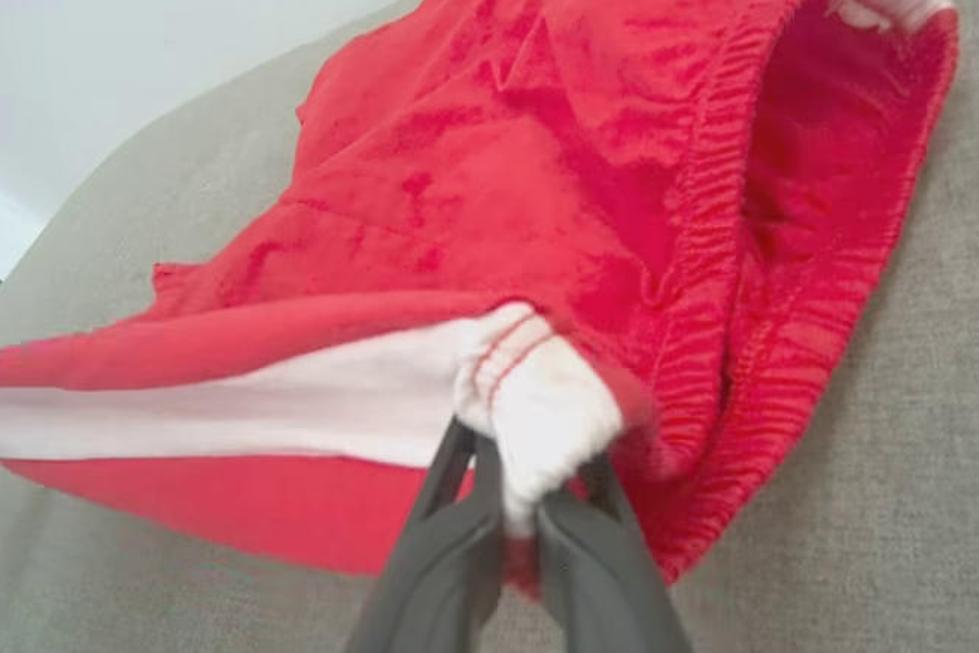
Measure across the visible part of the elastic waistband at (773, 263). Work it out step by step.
Actual size ≈ 4.4 cm
Edge pixels: (679, 232), (867, 295)
Size in pixels = sqrt((867 - 679)^2 + (295 - 232)^2) = 198 px
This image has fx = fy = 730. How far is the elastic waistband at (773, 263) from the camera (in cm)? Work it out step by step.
Depth = focal length * actual size / size in pixels = 730 * 4.4 / 198 = 16.2 cm
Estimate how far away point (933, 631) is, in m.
0.130
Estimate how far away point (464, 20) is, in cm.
29.7
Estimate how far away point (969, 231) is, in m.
0.160
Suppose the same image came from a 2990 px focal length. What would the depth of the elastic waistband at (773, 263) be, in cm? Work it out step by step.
Depth = focal length * actual size / size in pixels = 2990 * 4.4 / 198 = 66.4 cm
